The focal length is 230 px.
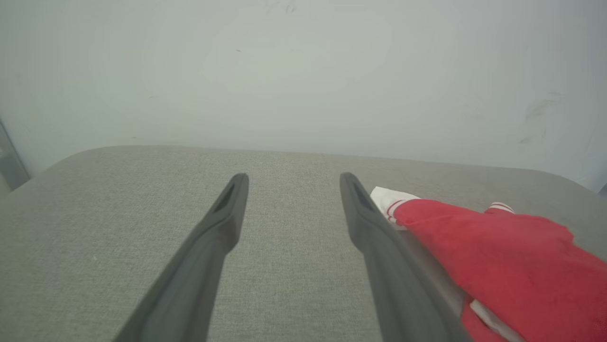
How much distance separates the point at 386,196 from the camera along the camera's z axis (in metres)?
0.303

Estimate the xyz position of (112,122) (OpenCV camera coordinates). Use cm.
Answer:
(-46.6, -10.1, 56.1)

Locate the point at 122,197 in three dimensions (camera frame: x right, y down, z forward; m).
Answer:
(-0.229, 0.043, 0.292)

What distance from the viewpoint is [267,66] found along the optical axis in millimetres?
525

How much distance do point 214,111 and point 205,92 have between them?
49mm

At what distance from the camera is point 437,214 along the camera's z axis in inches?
9.05

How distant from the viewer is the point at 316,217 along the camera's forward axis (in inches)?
11.45

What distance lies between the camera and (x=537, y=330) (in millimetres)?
159

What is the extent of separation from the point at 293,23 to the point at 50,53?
534mm

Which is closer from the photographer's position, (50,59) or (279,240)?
(279,240)

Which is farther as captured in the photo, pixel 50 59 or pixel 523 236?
pixel 50 59

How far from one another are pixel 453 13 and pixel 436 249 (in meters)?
0.546

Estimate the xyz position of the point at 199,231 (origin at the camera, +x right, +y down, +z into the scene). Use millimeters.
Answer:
(-32, 21, 73)

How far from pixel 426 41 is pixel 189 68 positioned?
54.1 centimetres

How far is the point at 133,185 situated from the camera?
12.47 inches

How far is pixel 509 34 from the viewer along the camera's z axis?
53.4 centimetres

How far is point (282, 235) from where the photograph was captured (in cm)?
26.1

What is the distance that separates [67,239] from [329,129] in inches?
20.68

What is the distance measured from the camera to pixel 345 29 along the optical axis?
0.501 meters

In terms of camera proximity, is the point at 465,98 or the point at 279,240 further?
the point at 465,98

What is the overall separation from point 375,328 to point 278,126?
48.5 cm

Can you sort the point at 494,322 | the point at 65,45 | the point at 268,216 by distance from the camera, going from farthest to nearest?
the point at 65,45 > the point at 268,216 > the point at 494,322

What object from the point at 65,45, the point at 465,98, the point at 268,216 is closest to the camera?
the point at 268,216
